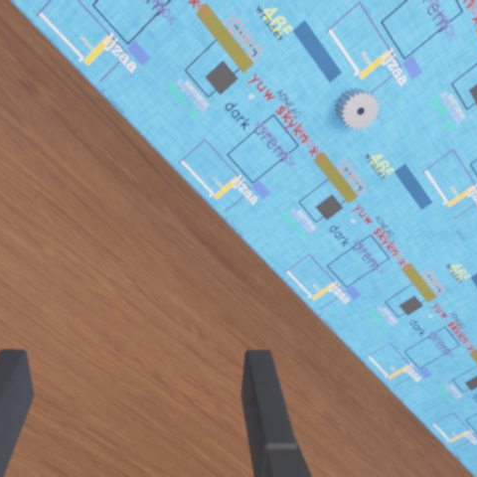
**Compared with the jaws, is the gear at x=356, y=107 on the left or the right?**
Right

**How much more must the gripper move forward for its fingers to be level with the gear at x=356, y=107?**
298 mm

**In image terms, is pixel x=102, y=74 left of the end effector?**
Yes

